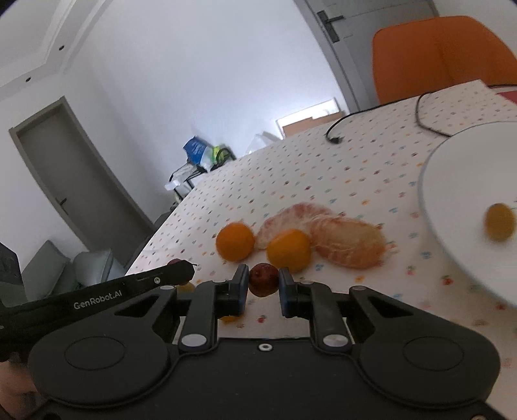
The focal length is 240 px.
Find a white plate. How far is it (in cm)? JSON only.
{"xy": [469, 174], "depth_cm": 15.1}
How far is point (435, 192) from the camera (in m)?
0.143
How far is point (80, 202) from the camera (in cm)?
196.5
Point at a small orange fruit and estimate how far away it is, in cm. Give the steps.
Pixel: (236, 239)
Endpoints: (220, 256), (249, 227)
Apparent size = √((249 - 220)² + (256 - 227)²) = 41 px
Real size ≈ 4.2 cm
Distance = focal length × real size / apparent size = 240 × 4.2 / 41 = 24.6 cm
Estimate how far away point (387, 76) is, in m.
0.462
